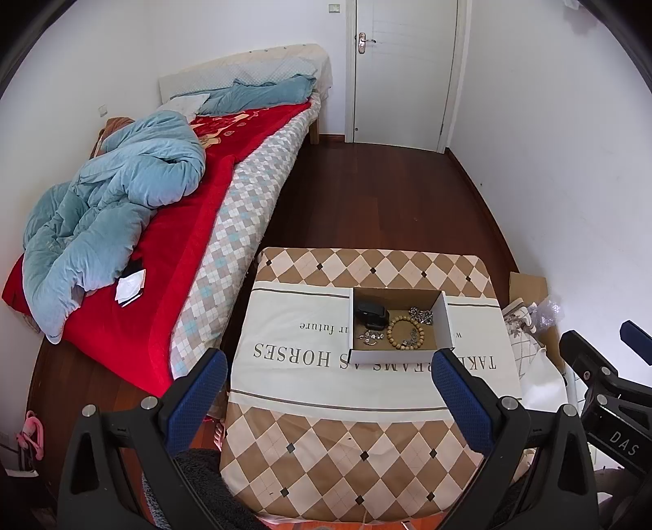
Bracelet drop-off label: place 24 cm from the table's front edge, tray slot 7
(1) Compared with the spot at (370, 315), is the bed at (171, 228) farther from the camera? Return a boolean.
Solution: true
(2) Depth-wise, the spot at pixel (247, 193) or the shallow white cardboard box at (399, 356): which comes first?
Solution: Should be the shallow white cardboard box at (399, 356).
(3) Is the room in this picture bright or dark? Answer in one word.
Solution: Bright
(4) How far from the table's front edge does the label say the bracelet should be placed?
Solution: The label says it should go 24 cm from the table's front edge.
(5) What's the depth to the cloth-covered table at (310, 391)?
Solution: Around 40.2 cm.
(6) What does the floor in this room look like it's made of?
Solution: It looks like dark reddish-brown wood.
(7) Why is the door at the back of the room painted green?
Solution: It's white, not green.
